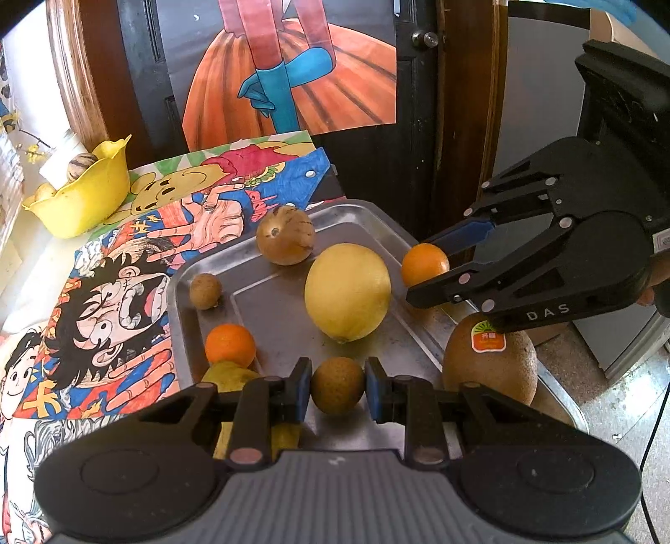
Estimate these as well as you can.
By how much does the camera's distance to the tiny brown fruit near (204, 291) exceed its distance to the large yellow lemon near (348, 292)?
(1) 9 centimetres
(2) 26 centimetres
(3) 15 centimetres
(4) 5 centimetres

4

By how much does the camera's distance to the painted poster near (288, 70) exceed its distance to the mottled brown round fruit near (285, 235)?
(1) 18 centimetres
(2) 40 centimetres

2

By how much does the camera's distance to the steel tray near (267, 293) exceed its distance to pixel (166, 383)?
(1) 9 centimetres
(2) 5 centimetres

2

By how much does the camera's distance to the yellow bowl near (84, 196) exceed its distance to the small brown round fruit near (337, 391)?
(1) 6 centimetres
(2) 12 centimetres
(3) 18 centimetres
(4) 8 centimetres

3

